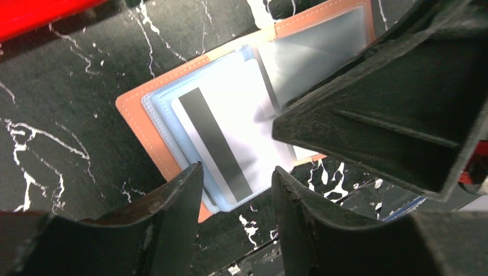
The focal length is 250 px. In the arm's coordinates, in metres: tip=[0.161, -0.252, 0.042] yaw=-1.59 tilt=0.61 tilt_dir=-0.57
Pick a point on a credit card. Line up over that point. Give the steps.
Credit card: pixel (230, 132)
Going straight down, the gripper lands at: (225, 156)
Gap right in the picture: about 0.004 m
Gap up in the picture: about 0.017 m
Picture right, in the arm's axes = (cos(yaw), sin(yaw)) = (cos(-1.59), sin(-1.59)) = (-0.019, -1.000)
Picture up, in the arm's axes = (-sin(yaw), cos(yaw)) = (1.000, -0.019)
Move = gap right * picture right + gap up * picture up = 0.004 * (-0.019, -1.000) + 0.017 * (1.000, -0.019) = (0.017, -0.004) m
New position = tip + move = (0.161, -0.252) + (0.017, -0.004) = (0.178, -0.256) m
Distance to move = sqrt(0.017^2 + (-0.004)^2) = 0.017 m
Lined up already (within 0.02 m)? 0.017 < 0.02, so yes
